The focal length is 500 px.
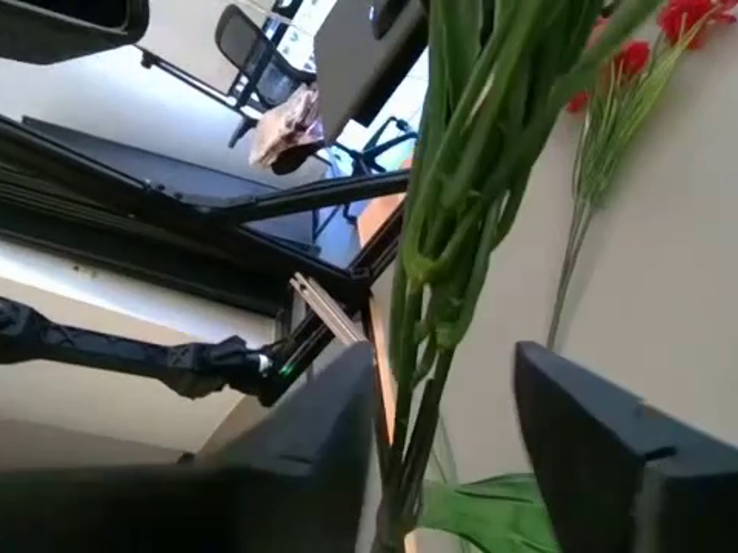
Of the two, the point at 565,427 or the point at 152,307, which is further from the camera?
the point at 152,307

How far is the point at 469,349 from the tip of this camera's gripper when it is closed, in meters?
0.380

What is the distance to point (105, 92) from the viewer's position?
10.220ft

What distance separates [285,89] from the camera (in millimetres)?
2776

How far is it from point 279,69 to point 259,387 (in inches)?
93.16

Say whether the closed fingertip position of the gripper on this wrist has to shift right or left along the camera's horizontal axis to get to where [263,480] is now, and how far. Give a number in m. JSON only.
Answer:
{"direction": "left", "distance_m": 0.028}

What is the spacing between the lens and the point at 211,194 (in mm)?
3377

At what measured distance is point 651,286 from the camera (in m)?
0.338

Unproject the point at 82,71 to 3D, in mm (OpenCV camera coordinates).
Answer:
(-1659, -1194, 3017)

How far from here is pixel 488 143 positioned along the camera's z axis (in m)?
0.085

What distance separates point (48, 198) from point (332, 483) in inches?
133.19

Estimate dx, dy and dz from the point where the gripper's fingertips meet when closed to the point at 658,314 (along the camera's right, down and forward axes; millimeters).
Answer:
(179, 7, 218)

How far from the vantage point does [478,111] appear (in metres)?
0.083

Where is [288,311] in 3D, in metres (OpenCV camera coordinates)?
(-0.539, 0.234, 3.450)

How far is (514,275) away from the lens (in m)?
0.460

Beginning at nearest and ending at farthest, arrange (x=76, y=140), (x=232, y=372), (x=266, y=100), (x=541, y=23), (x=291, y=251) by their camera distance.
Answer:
1. (x=541, y=23)
2. (x=291, y=251)
3. (x=232, y=372)
4. (x=266, y=100)
5. (x=76, y=140)

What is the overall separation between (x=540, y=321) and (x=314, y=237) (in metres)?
3.154

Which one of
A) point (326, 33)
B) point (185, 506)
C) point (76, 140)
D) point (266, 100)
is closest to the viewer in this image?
point (185, 506)

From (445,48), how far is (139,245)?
3.354m

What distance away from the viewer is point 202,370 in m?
0.733

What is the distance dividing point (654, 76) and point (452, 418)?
33.8 cm

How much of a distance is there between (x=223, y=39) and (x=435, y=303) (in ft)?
9.904

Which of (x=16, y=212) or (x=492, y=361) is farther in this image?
(x=16, y=212)

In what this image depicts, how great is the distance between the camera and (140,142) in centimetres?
332.1

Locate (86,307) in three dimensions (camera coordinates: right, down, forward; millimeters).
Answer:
(-1583, 177, 2932)

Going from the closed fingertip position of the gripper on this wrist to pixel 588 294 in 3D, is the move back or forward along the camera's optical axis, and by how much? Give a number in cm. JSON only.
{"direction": "forward", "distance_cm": 27.4}
